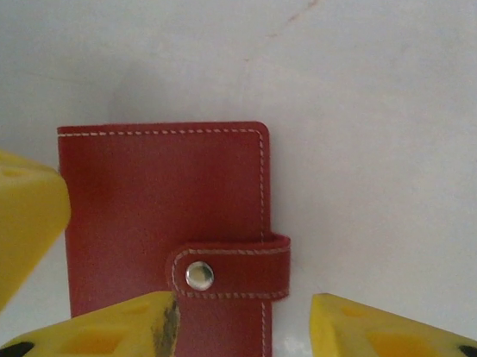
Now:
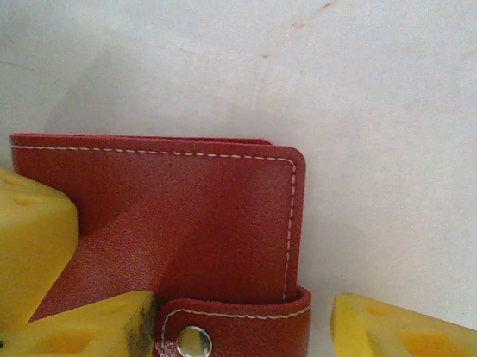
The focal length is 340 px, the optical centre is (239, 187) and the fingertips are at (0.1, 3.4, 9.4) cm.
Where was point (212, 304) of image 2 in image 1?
[211, 244]
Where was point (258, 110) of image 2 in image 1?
[244, 101]
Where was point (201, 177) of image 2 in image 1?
[194, 148]
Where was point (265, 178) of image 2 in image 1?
[240, 146]
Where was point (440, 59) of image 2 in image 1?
[382, 52]
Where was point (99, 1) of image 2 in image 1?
[125, 25]
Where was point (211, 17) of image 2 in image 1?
[206, 34]
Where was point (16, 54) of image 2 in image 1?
[69, 70]
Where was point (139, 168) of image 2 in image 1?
[150, 146]
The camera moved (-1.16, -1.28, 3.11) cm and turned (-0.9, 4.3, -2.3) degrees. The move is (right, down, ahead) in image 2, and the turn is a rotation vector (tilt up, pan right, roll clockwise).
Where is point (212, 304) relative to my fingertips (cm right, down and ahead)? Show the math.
Same point in image 1: (211, 244)
Lens distortion: small
Corrected for the turn = (211, 244) rotated by (0.9, -4.3, 2.3) degrees = (183, 237)
Parallax in y = 237 − 304 = -67 px
Pixels from centre = 237 − 187 = 50 px
Depth = (focal length × move down − pixels from centre × move ahead) / parallax = (340 × (-1.28) − 50 × 3.11) / (-67) = (-435.2 − 155.5) / (-67) = -590.7 / (-67) = 8.8 cm
Right of the camera = (x − centre x) × depth / focal length = (212 − 239) × 8.8 / 340 = -0.7 cm
Down from the camera = (y − centre y) × depth / focal length = (304 − 187) × 8.8 / 340 = 3.0 cm
From the fingertips = (right, down, depth) − fingertips = (-0.7, 3.0, 8.8) − (0.1, 3.4, 9.4) = (-0.8, -0.4, -0.6) cm
Between the fingers? yes
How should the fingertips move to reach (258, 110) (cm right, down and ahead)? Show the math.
Same point in image 1: (244, 101)
Lens distortion: small
Corrected for the turn = (244, 101) rotated by (0.9, -4.3, 2.3) degrees = (222, 95)
Parallax in x = 222 − 258 = -36 px
Pixels from centre = 222 − 239 = -17 px
Depth = (focal length × move right − pixels from centre × move ahead) / parallax = (340 × (-1.16) − (-17) × 3.11) / (-36) = (-394.4 − (-52.87)) / (-36) = -341.53 / (-36) = 9.5 cm
Right of the camera = (x − centre x) × depth / focal length = (258 − 239) × 9.5 / 340 = 0.5 cm
Down from the camera = (y − centre y) × depth / focal length = (110 − 187) × 9.5 / 340 = -2.2 cm
From the fingertips = (right, down, depth) − fingertips = (0.5, -2.2, 9.5) − (0.1, 3.4, 9.4) = (0.4, -5.6, 0.1) cm
Between the fingers? no
